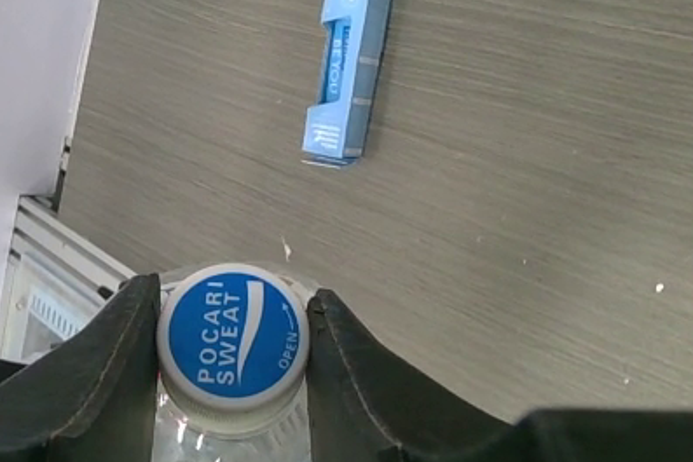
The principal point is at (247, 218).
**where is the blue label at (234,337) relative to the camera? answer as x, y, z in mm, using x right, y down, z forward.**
(-2, 23, 134)

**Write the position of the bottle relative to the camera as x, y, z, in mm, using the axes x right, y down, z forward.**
(-4, 52, 154)

